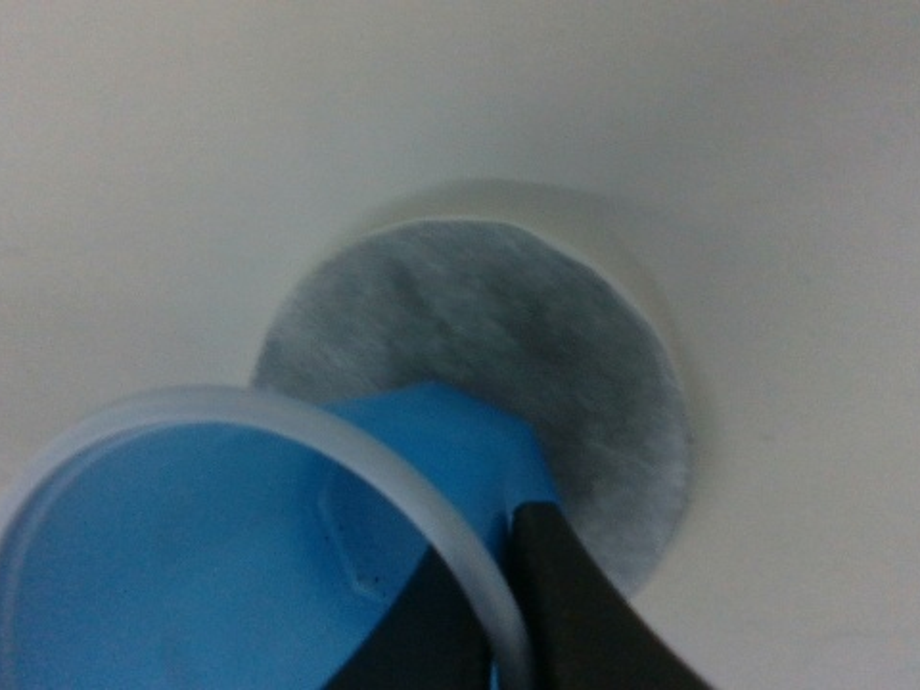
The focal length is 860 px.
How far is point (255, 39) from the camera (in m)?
0.169
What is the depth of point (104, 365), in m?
0.189
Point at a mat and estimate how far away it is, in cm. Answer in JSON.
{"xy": [549, 365], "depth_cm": 16.0}
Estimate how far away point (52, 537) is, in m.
0.167
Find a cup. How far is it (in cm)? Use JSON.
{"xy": [186, 558], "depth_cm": 16.3}
